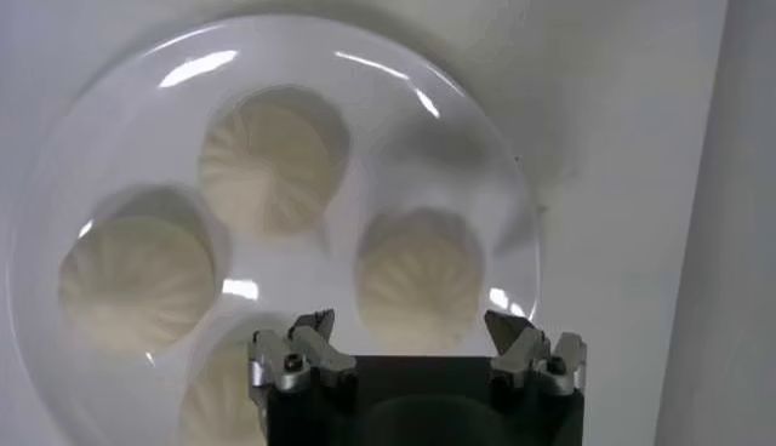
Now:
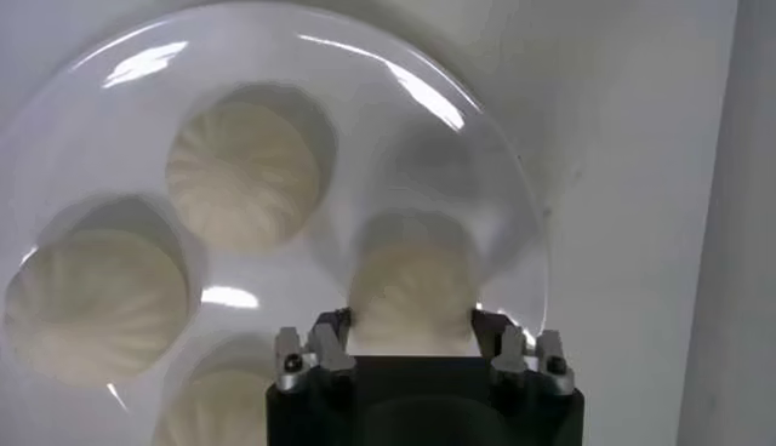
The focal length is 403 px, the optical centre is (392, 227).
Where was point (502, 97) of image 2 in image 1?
[502, 102]
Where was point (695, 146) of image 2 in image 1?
[682, 149]
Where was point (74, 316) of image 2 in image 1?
[120, 291]
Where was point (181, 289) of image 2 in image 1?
[207, 270]
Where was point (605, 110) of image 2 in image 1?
[598, 115]
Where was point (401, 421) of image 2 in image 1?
on the gripper
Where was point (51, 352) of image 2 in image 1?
[100, 321]
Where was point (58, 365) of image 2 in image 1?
[106, 333]
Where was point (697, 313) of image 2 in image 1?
[681, 305]
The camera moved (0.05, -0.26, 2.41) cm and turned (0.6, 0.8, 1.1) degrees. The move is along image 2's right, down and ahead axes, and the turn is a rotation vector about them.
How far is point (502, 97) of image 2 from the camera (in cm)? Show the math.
Match in image 1: (502, 102)
Lens distortion: small
Without the rotation = (502, 102) rotated by (-0.6, -0.8, -1.1) degrees = (493, 105)
Shift in x = 493 - 502 = -9 px, too small to triangulate
Estimated depth ≈ 25.4 cm
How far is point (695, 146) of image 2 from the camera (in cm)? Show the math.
Match in image 1: (682, 149)
Lens distortion: small
Without the rotation = (682, 149) rotated by (-0.6, -0.8, -1.1) degrees = (671, 149)
Shift in x = 671 - 695 = -24 px
Pixels from centre = 671 - 392 = 279 px
Depth = (focal length · move right - pixels from centre · move ahead) / shift = (403 · 0.05 - 279 · 2.41) / (-24) = (20.15 - 672.39) / (-24) = -652.24 / (-24) = 27.2 cm
